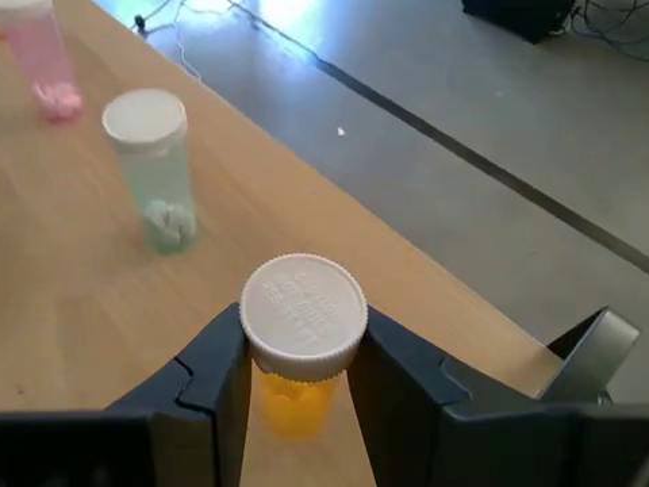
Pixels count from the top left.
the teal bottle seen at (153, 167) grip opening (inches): 0.9
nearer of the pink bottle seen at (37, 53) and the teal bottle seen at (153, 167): teal bottle
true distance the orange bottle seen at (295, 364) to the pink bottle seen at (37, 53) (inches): 7.7
